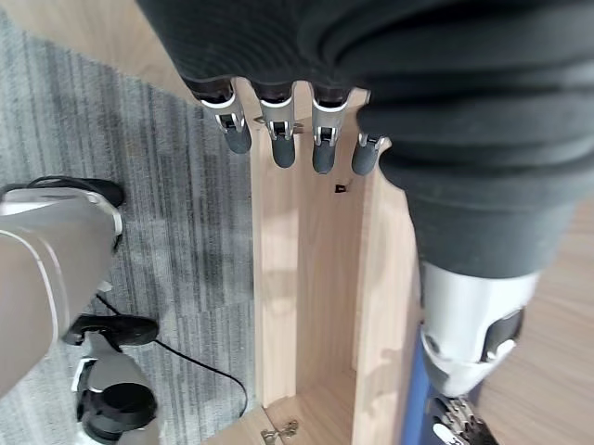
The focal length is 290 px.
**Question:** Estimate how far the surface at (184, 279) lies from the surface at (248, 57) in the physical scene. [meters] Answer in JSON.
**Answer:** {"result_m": 0.703}

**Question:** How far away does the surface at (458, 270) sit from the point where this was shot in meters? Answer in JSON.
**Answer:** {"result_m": 0.061}

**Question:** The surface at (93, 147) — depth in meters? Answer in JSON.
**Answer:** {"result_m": 0.565}

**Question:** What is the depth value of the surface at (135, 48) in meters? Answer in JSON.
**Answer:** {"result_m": 0.404}

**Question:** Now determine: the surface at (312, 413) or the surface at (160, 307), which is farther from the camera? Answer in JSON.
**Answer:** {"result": "surface at (312, 413)"}

